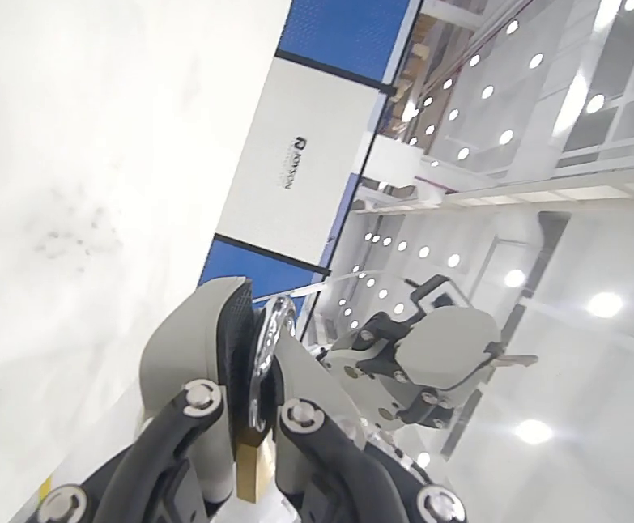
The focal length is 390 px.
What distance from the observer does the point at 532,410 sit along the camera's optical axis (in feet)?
23.619

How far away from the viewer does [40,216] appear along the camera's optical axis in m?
0.177

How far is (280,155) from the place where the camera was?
3.137 m

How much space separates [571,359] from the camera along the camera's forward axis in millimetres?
6884

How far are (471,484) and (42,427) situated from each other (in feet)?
30.577

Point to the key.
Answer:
(513,358)

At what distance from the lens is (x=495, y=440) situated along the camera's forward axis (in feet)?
24.943

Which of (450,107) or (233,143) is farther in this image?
(450,107)

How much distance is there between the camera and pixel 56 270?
0.203 m

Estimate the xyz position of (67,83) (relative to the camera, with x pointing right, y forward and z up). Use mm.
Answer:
(-114, 171, 83)

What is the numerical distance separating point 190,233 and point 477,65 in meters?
11.420

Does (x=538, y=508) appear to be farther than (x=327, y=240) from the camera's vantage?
Yes

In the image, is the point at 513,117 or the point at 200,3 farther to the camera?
the point at 513,117

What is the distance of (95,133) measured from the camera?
0.206 meters

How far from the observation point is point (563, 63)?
7.878m

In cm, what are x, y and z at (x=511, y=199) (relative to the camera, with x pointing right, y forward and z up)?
(381.4, 837.8, 119.3)

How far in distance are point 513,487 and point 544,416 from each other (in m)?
1.446

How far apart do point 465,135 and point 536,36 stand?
7.378ft
